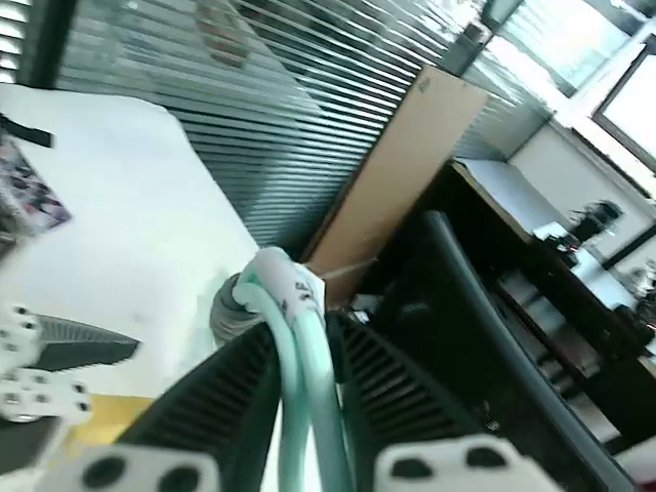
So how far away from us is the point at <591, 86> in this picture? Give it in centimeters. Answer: 162.5 centimeters
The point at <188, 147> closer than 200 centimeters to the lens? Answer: yes
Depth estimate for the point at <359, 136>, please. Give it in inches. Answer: 44.5 inches
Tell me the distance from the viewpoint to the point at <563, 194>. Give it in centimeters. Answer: 173.9 centimeters
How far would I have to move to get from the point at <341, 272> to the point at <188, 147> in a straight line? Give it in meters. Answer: 0.829 meters
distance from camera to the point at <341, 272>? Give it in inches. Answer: 57.7 inches
